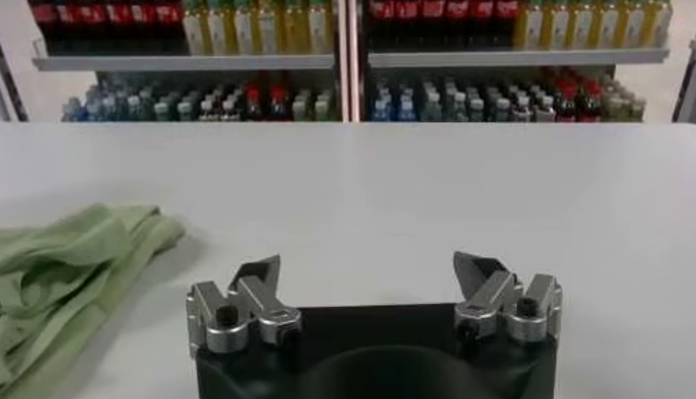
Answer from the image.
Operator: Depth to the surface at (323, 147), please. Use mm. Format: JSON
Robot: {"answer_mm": 548}
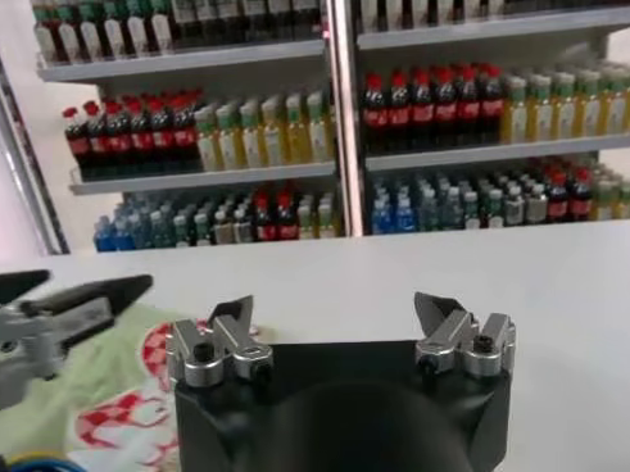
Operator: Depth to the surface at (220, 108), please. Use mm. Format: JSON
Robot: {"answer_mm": 1404}
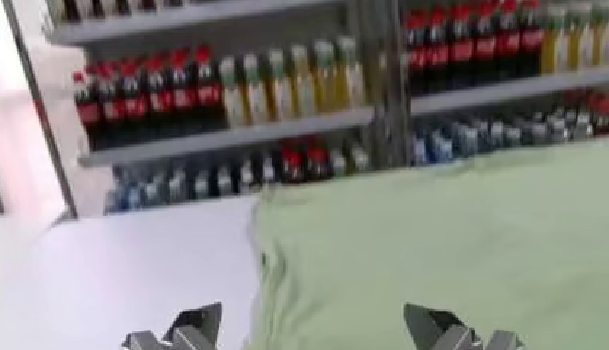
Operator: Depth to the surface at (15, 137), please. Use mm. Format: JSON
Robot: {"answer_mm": 2100}
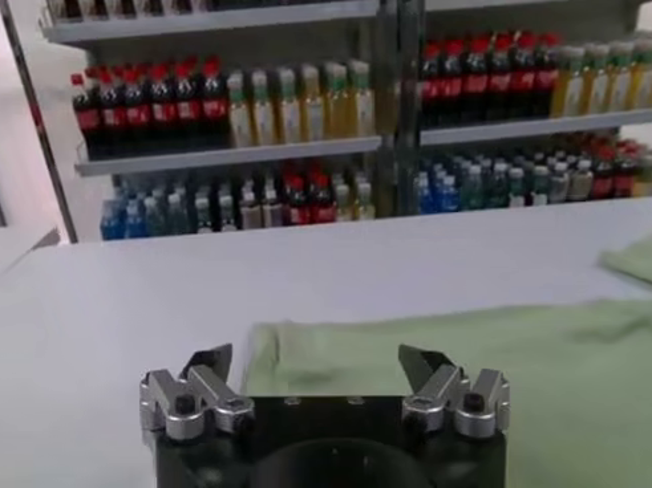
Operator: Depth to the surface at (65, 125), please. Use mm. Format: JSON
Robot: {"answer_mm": 1468}
